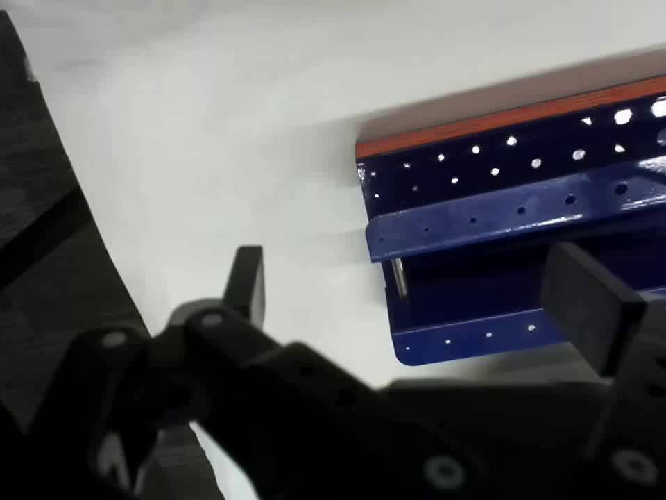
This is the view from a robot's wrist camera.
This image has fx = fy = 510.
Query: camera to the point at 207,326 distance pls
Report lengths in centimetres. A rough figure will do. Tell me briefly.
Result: The depth is 11 cm.
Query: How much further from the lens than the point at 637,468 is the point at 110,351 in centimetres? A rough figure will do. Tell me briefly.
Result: 3 cm behind.
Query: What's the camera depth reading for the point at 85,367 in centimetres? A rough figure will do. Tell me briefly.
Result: 9 cm.
